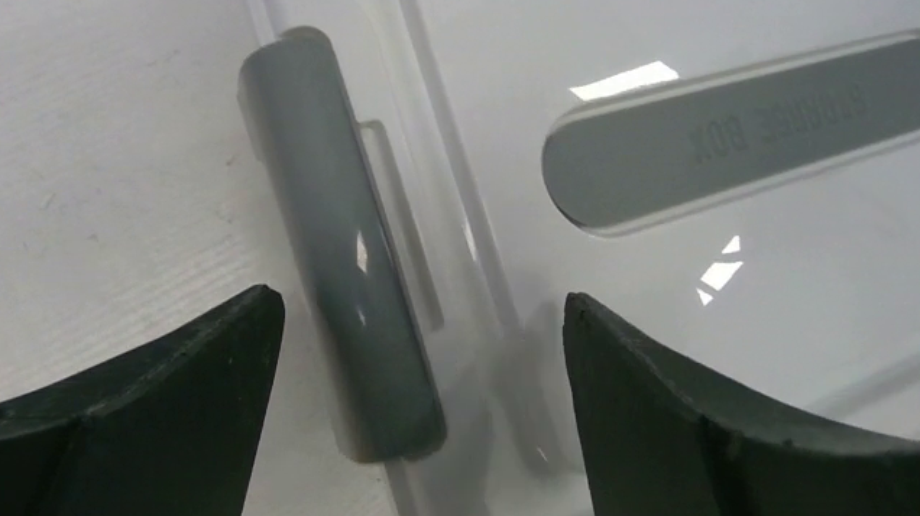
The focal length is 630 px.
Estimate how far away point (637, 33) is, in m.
0.18
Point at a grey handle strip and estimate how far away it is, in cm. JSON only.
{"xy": [292, 75], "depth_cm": 15.1}
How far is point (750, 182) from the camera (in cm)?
18.3
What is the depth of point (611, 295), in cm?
16.5
